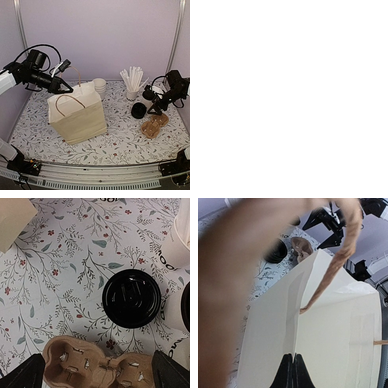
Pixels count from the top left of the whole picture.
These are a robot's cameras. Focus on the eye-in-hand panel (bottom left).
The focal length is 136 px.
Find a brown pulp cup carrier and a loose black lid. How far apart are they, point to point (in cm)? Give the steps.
Brown pulp cup carrier: at (71, 361), depth ≈ 23.4 cm
Loose black lid: at (131, 297), depth ≈ 21.0 cm
Difference across the image ≈ 16.1 cm
Depth difference = 23.4 − 21.0 = 2.4 cm
Distance = √(difference across the image² + depth difference²) = √(16.1² + 2.4²) = 16.3 cm
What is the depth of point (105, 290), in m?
0.205
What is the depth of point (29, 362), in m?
0.075
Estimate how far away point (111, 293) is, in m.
0.208
